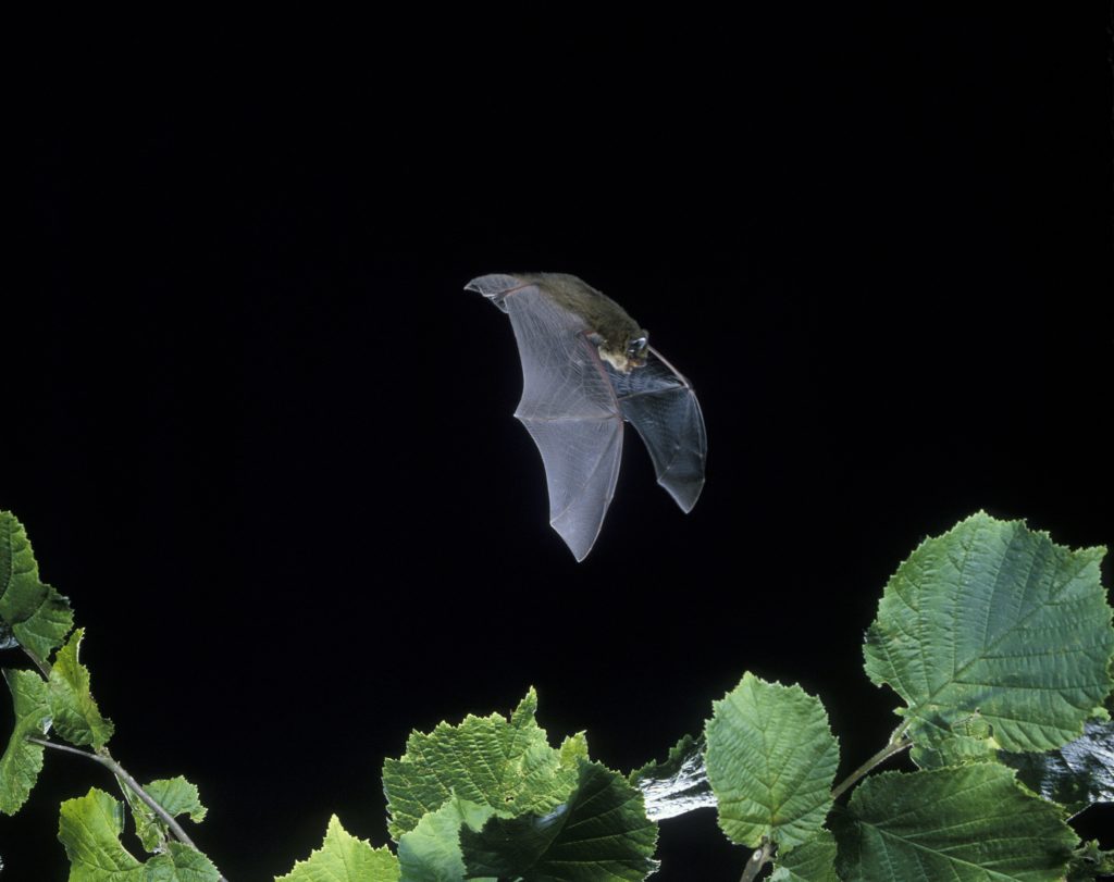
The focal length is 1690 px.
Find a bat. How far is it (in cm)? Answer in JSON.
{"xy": [594, 398], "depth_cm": 56.9}
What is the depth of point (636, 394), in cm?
57.3
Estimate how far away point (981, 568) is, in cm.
30.9
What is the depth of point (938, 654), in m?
0.310
